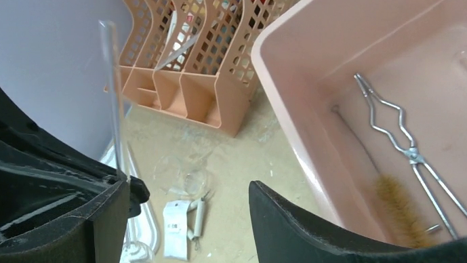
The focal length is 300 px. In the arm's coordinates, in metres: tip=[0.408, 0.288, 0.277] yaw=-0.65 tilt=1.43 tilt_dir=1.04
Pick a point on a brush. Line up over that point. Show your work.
Brush: at (415, 238)
Where the gripper would land: (343, 252)
Error right in the picture ≈ 0.068 m
Error up in the picture ≈ 0.004 m
Picture right, in the arm's axes = (cos(yaw), sin(yaw)) = (cos(-0.65), sin(-0.65)) = (0.796, -0.605)
Picture up, in the arm's axes = (-sin(yaw), cos(yaw)) = (0.605, 0.796)
Move = error right × picture right + error up × picture up = 0.068 × (0.796, -0.605) + 0.004 × (0.605, 0.796) = (0.057, -0.038) m
Target = tip + move = (0.408, 0.288) + (0.057, -0.038) = (0.465, 0.250) m
Distance to move = √(0.057² + (-0.038)²) = 0.069 m
Lined up before moving (within 0.02 m)? 0.069 ≥ 0.02, so no
